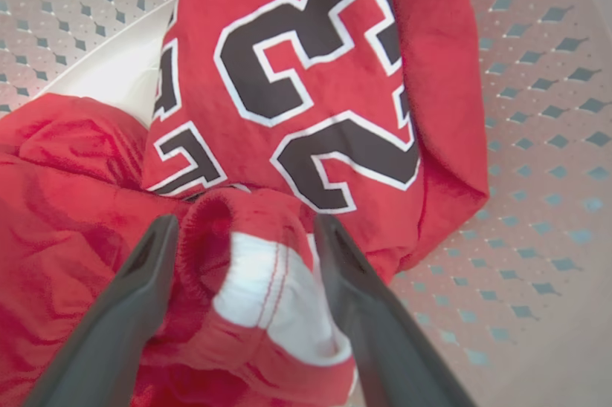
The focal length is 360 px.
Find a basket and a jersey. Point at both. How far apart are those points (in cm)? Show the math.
Basket: at (564, 203), depth ≈ 14.1 cm
Jersey: at (317, 76), depth ≈ 12.7 cm
Gap in the image plane ≈ 11.0 cm
Depth gap = 14.1 − 12.7 = 1.4 cm
Distance = √(gap in the image plane² + depth gap²) = √(11.0² + 1.4²) = 11.1 cm
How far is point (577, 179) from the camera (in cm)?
13.8
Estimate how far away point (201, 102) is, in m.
0.136
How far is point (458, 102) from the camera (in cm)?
14.5
